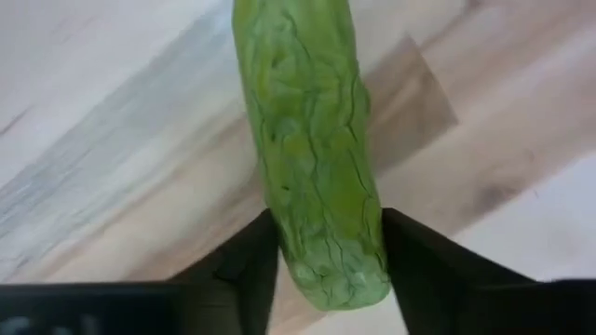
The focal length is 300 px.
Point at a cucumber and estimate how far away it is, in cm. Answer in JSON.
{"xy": [304, 89], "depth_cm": 8.4}
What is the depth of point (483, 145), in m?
0.122
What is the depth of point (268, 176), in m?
0.093
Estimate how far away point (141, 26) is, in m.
0.104
